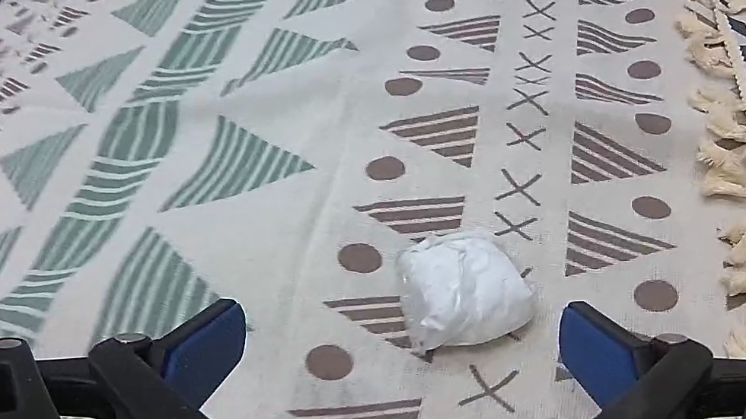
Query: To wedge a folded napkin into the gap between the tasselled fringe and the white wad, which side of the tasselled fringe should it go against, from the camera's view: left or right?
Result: left
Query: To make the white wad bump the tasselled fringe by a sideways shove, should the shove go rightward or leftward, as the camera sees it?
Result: rightward
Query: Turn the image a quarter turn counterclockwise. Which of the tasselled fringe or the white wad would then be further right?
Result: the white wad
